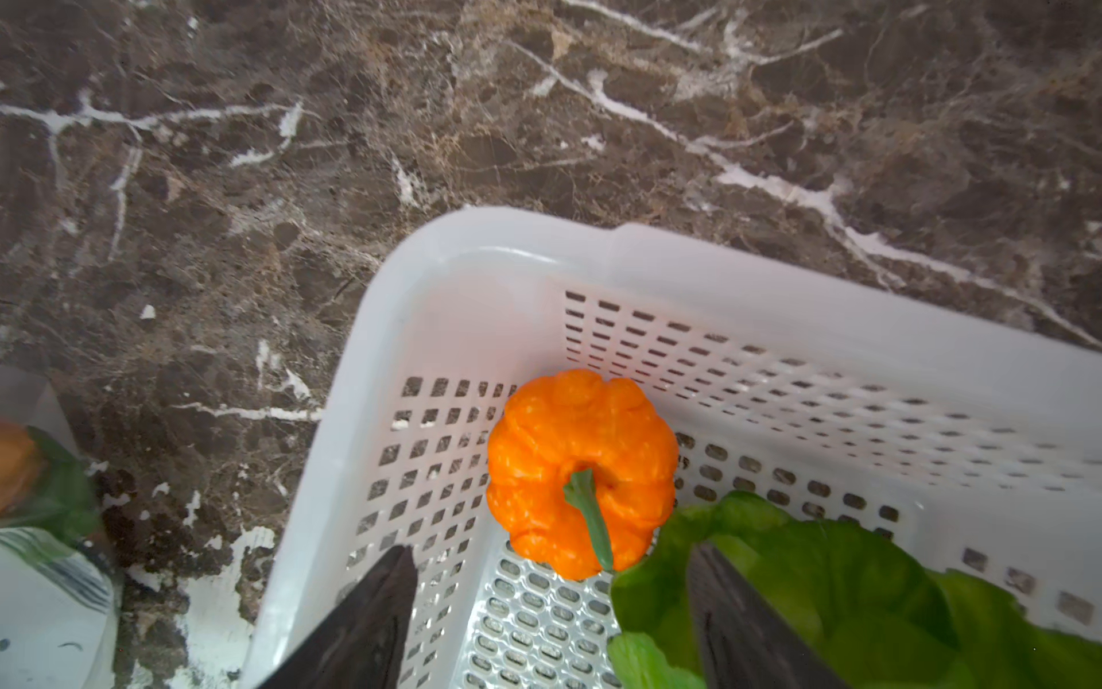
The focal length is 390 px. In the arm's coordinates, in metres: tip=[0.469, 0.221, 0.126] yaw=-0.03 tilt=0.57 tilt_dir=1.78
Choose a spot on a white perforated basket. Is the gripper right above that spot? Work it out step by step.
White perforated basket: at (507, 283)
Going straight down, the gripper lands at: (563, 503)
Offset right in the picture ≈ -0.013 m
Offset up in the picture ≈ 0.069 m
Picture right, in the arm's axes = (cos(yaw), sin(yaw)) = (cos(-0.03), sin(-0.03)) = (1.000, -0.030)
Picture up, in the arm's axes = (-sin(yaw), cos(yaw)) = (0.030, 1.000)
Move = offset right * picture right + offset up * picture up = -0.013 * (1.000, -0.030) + 0.069 * (0.030, 1.000) = (-0.011, 0.069) m
New position = tip + move = (0.469, 0.221) + (-0.011, 0.069) = (0.458, 0.290) m
Distance to move = sqrt((-0.011)^2 + 0.069^2) = 0.070 m
Lined up (within 0.02 m)? 0.070 >= 0.02, so no
